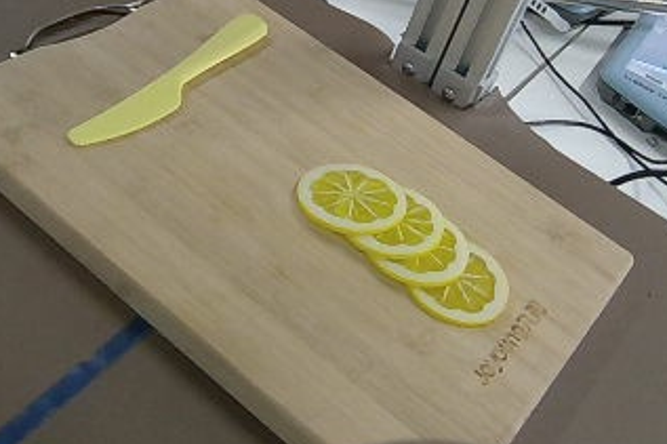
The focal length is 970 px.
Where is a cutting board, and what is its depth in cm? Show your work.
Position in the image: (179, 211)
Edges: (33, 50), (535, 404)
Apparent span = sqrt((535 - 33)^2 + (404 - 50)^2) = 614 px
True span ≈ 32.8 cm
Depth = focal length * true span / apparent span = 970 * 32.8 / 614 = 51.8 cm
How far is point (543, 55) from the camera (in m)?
0.96
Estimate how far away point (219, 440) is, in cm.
41.4
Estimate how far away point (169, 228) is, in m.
0.48
